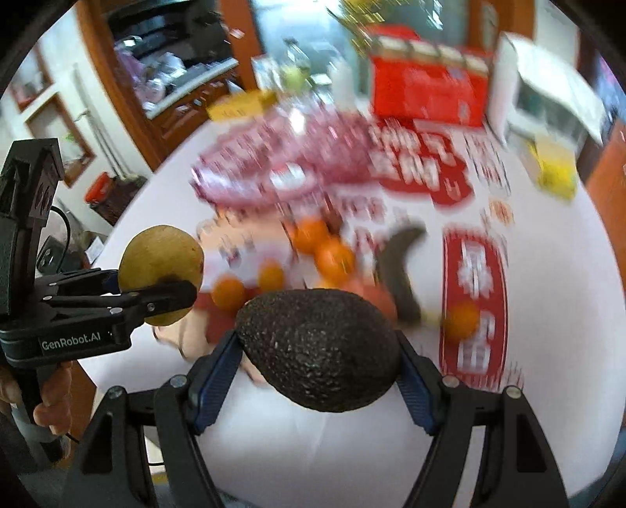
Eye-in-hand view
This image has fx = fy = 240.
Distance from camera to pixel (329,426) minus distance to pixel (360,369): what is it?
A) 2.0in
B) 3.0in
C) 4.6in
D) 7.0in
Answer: C)
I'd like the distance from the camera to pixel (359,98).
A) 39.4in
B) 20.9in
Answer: B)
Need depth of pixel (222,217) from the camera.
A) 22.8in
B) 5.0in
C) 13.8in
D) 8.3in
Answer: C)
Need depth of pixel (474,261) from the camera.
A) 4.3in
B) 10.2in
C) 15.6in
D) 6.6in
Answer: B)
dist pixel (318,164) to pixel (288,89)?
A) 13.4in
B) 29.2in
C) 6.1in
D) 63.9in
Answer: A)
